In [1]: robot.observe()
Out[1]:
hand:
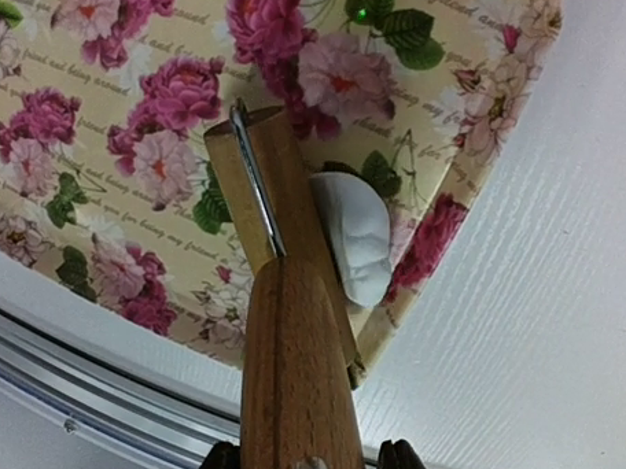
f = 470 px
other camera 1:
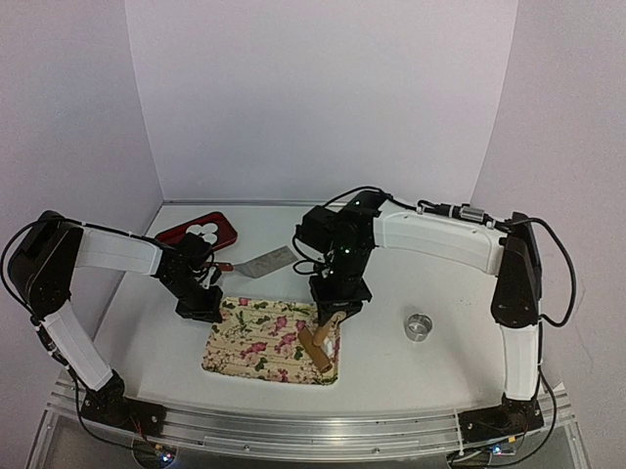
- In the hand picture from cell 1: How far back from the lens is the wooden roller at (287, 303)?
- 129 millimeters
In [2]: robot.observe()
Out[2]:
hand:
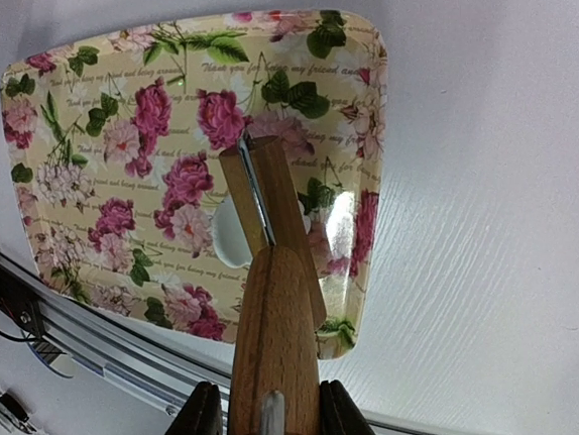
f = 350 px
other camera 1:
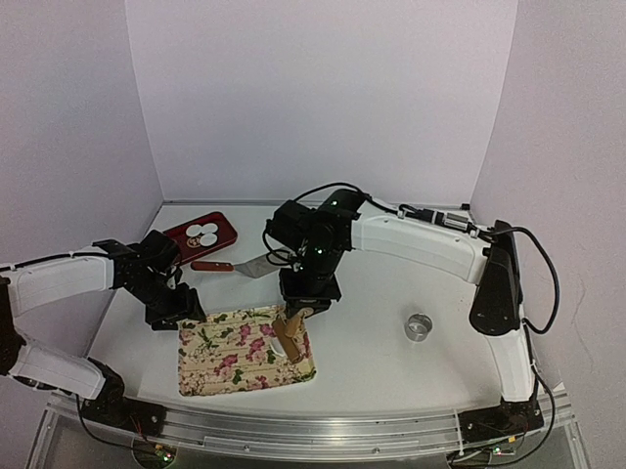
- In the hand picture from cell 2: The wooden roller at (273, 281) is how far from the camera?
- 128 millimeters
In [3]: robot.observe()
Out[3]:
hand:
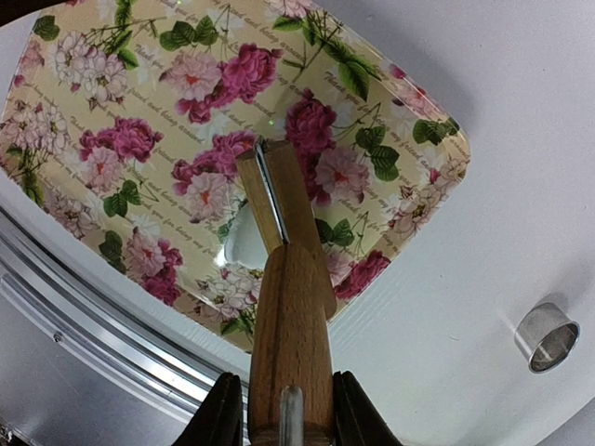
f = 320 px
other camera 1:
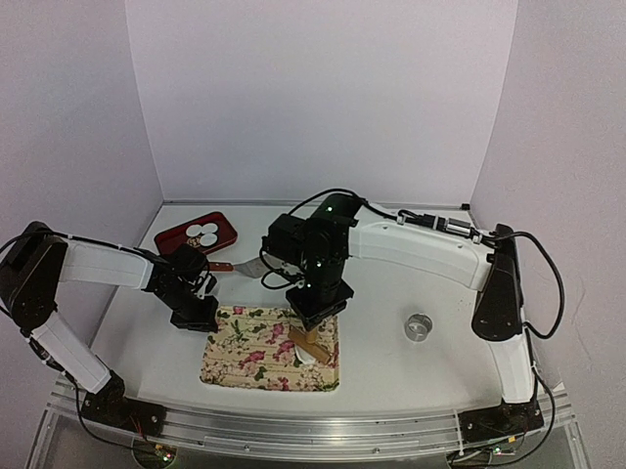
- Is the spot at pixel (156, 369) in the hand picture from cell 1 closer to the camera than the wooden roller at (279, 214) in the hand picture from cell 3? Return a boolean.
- False
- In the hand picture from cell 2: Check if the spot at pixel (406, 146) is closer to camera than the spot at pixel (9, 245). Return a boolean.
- True
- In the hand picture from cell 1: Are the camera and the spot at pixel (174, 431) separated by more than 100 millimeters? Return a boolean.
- True
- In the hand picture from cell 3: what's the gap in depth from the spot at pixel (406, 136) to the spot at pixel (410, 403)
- 91 millimeters
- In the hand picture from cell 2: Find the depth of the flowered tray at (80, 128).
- 217 millimeters
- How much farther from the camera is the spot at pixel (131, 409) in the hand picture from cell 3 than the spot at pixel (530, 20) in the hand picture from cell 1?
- 144 millimeters
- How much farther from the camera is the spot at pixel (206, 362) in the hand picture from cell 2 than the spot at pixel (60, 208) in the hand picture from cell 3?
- 80 millimeters
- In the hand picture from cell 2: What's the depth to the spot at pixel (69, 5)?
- 185 millimeters
